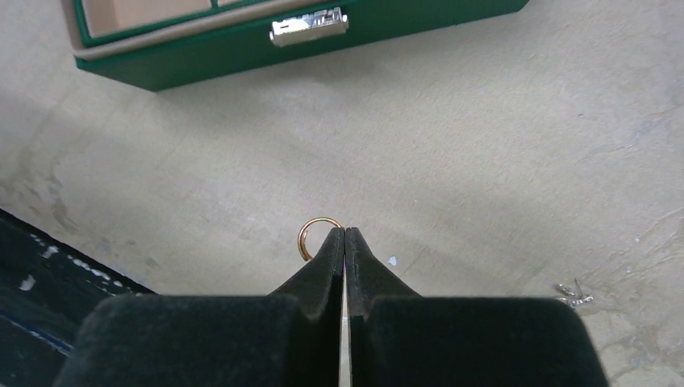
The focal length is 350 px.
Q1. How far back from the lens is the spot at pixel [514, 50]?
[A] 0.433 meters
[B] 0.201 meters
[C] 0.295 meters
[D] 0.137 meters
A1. [B] 0.201 meters

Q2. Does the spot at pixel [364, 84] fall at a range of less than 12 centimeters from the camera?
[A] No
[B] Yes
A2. [A] No

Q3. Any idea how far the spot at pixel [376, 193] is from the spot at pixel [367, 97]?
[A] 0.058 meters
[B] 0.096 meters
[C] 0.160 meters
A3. [A] 0.058 meters

